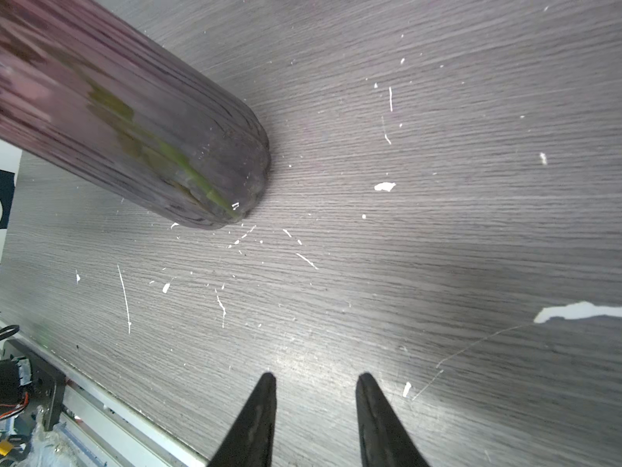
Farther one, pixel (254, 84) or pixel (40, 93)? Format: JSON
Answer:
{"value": "pixel (254, 84)"}
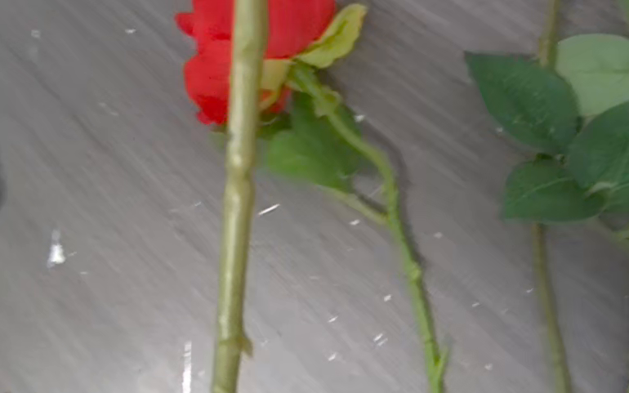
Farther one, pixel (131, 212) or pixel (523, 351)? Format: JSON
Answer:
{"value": "pixel (131, 212)"}
